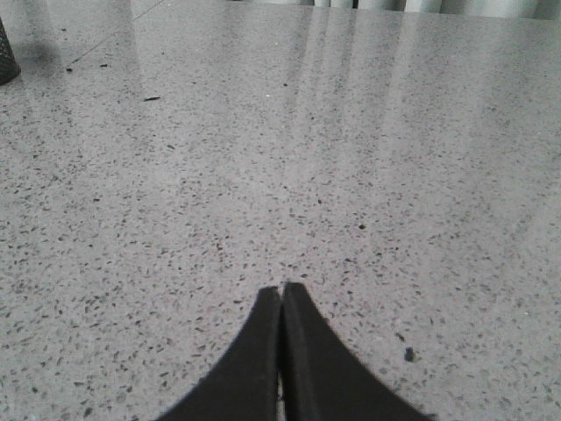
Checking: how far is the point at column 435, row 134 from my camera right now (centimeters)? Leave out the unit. 28.9
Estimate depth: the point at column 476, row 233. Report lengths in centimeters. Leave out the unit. 21.1
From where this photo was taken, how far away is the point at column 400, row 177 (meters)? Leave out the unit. 0.247
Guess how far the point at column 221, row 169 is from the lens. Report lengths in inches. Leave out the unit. 9.7
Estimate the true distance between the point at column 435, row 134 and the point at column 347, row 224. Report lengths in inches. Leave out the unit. 4.7
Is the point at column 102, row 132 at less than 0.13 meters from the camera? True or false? False.
